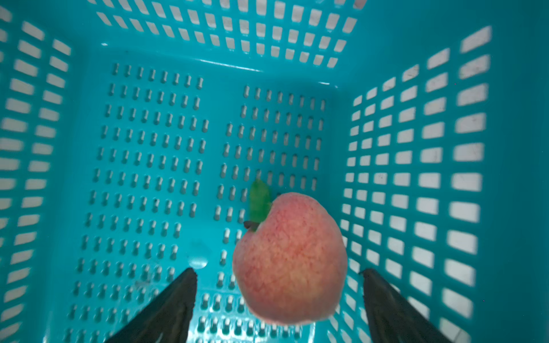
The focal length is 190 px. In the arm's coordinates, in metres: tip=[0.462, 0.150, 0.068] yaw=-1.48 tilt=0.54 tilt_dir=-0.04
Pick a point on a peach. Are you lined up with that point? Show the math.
Peach: at (289, 261)
Spot straight below the gripper: (277, 280)
Offset right in the picture: about 0.005 m
Offset up in the picture: about 0.011 m
Picture right, in the arm's axes = (cos(yaw), sin(yaw)) = (cos(-1.48), sin(-1.48)) = (0.091, -0.996)
Picture up, in the arm's axes = (-sin(yaw), cos(yaw)) = (0.996, 0.091)
Move = offset right * picture right + offset up * picture up = 0.005 * (0.091, -0.996) + 0.011 * (0.996, 0.091) = (0.011, -0.004) m
New position = tip + move = (0.462, 0.150) + (0.011, -0.004) = (0.473, 0.146) m
Length of the move = sqrt(0.011^2 + (-0.004)^2) = 0.012 m
Lined up (within 0.02 m)? 0.012 < 0.02, so yes
